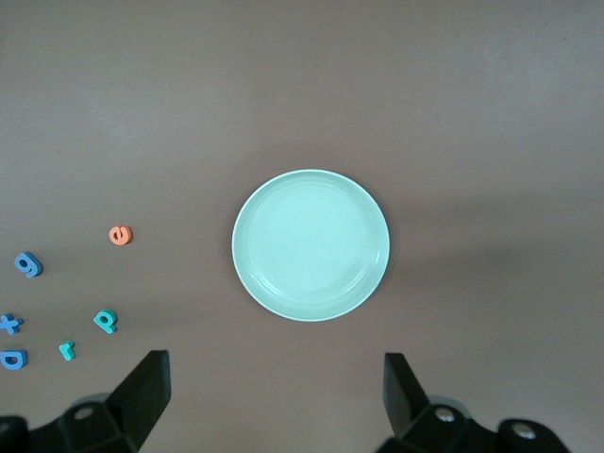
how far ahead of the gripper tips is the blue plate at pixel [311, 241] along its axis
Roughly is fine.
0.32 m
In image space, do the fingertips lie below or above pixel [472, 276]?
Below
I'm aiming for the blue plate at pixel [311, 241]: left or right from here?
Right
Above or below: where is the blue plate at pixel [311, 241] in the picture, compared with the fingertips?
Above
